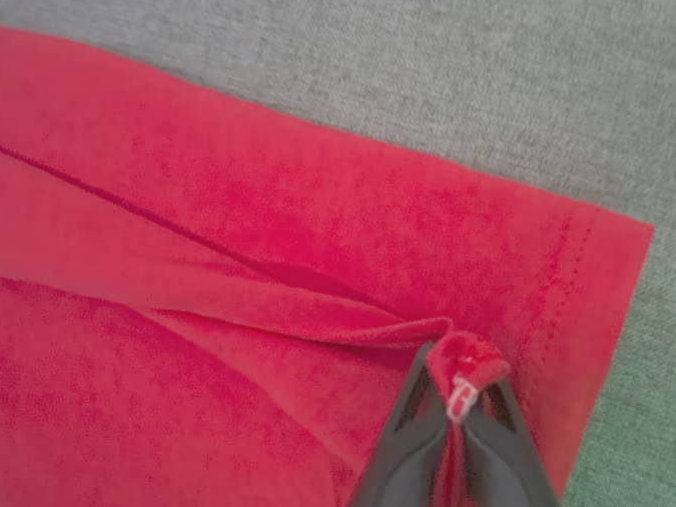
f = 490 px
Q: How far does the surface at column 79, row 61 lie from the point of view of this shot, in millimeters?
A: Approx. 147 mm.
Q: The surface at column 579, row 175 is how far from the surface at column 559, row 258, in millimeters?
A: Approx. 25 mm.
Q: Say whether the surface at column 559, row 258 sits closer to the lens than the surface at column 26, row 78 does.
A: Yep.
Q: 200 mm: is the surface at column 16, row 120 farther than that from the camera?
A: Nope.
